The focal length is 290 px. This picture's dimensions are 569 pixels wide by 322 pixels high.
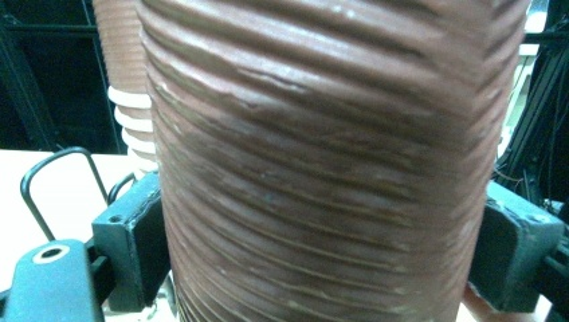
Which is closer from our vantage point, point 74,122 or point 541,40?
point 541,40

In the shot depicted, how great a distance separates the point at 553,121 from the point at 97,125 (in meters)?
1.87

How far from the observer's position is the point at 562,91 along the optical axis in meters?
1.04

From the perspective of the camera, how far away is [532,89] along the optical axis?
3.606 ft

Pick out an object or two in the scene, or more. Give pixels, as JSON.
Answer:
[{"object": "cup", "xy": [322, 154]}]

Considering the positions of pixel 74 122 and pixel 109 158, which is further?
pixel 74 122

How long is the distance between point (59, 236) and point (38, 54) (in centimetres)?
120.7

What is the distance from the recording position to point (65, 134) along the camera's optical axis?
1349 mm

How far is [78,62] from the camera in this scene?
1177 millimetres

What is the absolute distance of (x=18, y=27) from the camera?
1105 mm

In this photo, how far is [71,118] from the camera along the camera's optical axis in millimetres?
1307

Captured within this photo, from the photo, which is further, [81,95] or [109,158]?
[81,95]

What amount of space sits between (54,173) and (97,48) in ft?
2.91

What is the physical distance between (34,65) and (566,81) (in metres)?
2.03

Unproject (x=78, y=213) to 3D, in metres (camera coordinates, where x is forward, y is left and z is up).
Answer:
(0.385, 0.273, -0.071)

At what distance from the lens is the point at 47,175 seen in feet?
1.54

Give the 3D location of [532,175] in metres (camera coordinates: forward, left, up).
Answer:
(1.197, -1.028, -0.060)

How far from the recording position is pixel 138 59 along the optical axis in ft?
0.52
